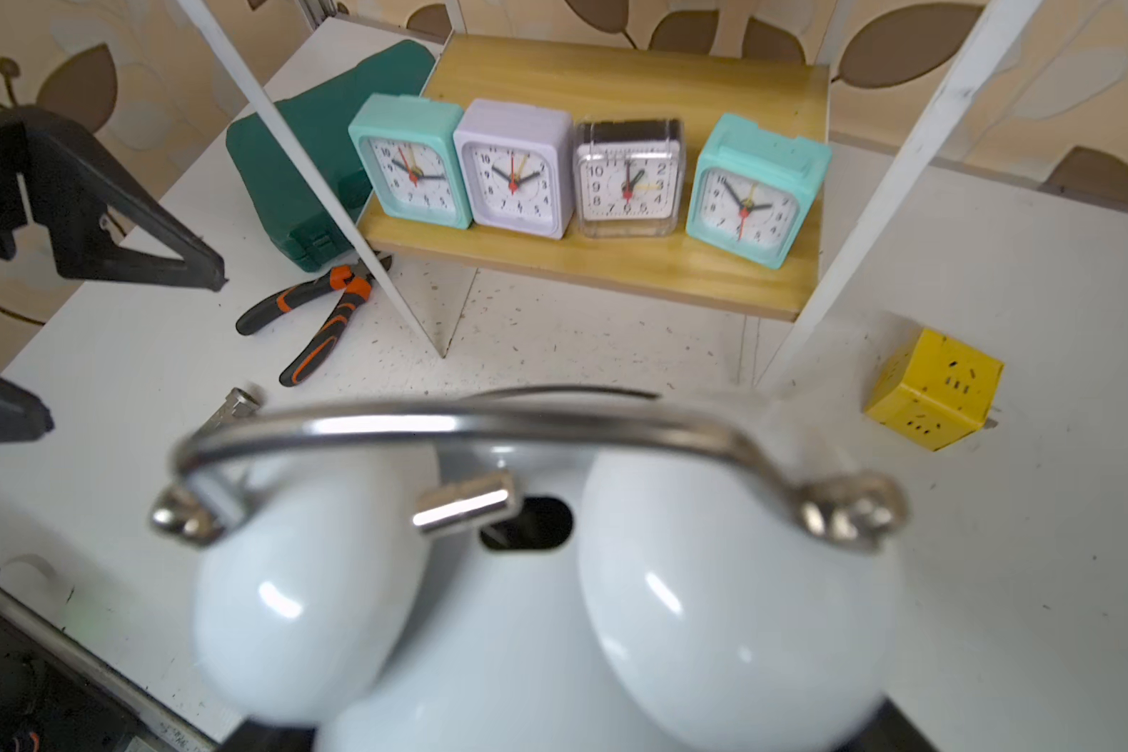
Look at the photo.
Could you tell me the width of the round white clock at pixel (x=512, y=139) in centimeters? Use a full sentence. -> The real-world width of the round white clock at pixel (x=512, y=139) is close to 6.1 cm.
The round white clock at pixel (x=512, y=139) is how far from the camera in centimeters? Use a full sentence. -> The distance between the lens and the round white clock at pixel (x=512, y=139) is 24.6 cm.
